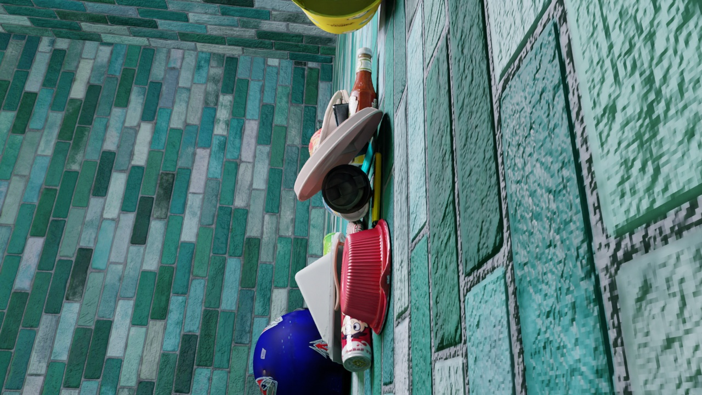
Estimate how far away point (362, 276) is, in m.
0.81
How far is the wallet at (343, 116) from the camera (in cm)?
109.5
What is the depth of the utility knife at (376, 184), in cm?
93.4
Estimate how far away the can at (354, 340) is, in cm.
92.3
